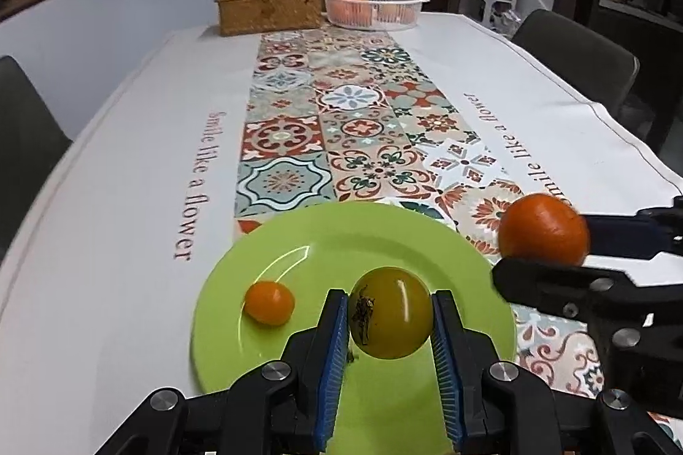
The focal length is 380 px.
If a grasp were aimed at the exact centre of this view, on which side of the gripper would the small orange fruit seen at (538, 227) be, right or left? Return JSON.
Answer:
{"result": "right"}
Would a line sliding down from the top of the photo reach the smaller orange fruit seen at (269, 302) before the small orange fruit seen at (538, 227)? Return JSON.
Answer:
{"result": "no"}
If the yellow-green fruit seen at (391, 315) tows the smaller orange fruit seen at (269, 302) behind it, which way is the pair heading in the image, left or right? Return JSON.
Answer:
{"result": "right"}
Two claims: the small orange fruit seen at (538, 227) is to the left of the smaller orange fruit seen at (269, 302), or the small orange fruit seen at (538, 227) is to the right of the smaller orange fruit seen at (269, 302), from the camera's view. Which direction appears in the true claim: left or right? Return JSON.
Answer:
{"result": "right"}
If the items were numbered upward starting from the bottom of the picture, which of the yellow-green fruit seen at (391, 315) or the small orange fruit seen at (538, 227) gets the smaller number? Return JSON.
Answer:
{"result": "the yellow-green fruit"}
